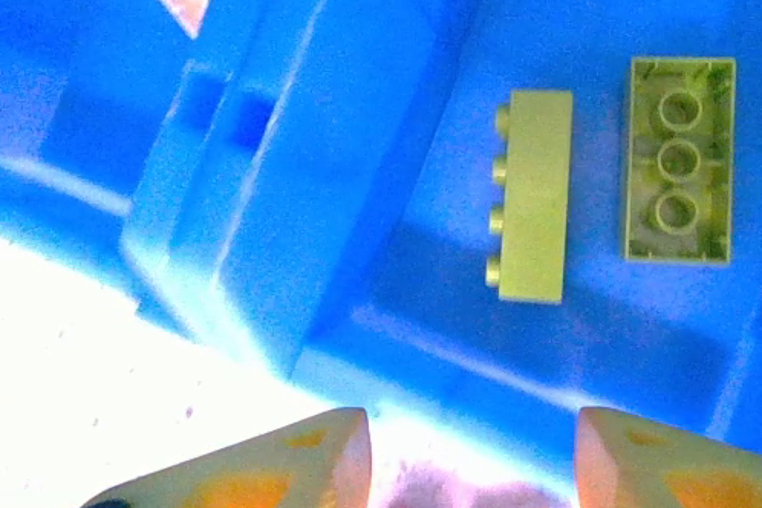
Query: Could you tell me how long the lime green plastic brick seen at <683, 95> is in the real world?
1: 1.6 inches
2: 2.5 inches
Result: 2
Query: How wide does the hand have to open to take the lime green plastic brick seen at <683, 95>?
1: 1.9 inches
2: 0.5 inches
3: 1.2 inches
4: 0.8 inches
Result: 3
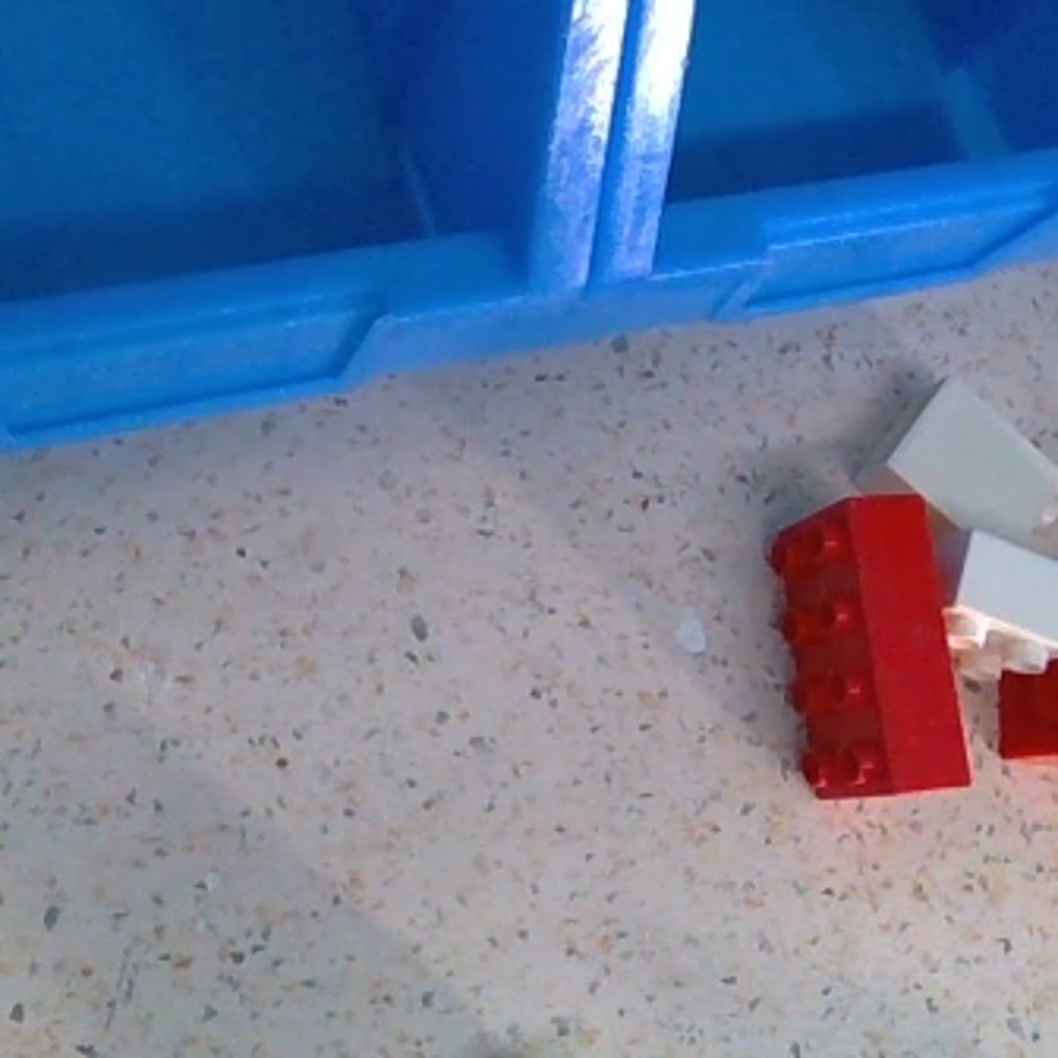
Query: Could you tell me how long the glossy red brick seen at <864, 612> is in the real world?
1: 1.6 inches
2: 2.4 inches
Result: 2
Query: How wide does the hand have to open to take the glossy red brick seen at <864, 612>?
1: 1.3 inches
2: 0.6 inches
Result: 1
